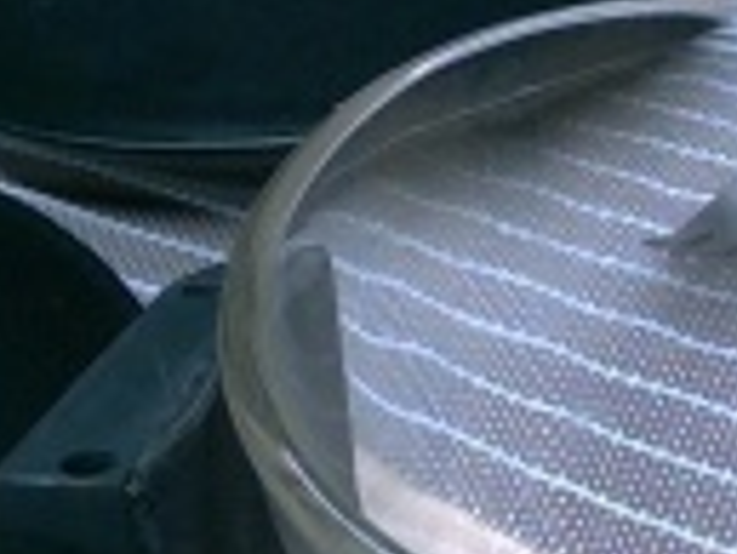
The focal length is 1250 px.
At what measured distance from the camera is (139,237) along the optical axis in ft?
0.844

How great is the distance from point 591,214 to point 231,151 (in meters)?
0.124

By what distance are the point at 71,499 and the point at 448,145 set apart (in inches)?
1.84

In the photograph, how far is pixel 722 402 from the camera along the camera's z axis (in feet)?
0.417

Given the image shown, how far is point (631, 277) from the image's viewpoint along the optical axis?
4.82 inches

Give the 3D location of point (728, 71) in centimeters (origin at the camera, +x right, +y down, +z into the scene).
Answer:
(3.3, -1.9, 10.9)

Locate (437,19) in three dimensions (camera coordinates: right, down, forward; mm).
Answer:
(17, -59, 289)

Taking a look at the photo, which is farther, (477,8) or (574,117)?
(477,8)

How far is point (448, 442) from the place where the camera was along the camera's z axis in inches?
4.74

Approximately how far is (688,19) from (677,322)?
0.033m

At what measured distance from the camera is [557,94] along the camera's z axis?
4.33 inches

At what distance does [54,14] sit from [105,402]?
245mm

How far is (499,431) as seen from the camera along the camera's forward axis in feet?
0.408

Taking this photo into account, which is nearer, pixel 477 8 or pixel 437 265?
pixel 437 265

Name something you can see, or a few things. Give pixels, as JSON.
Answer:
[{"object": "clear glass", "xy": [734, 528]}]

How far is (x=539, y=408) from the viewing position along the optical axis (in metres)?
0.127

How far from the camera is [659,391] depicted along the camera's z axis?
128mm
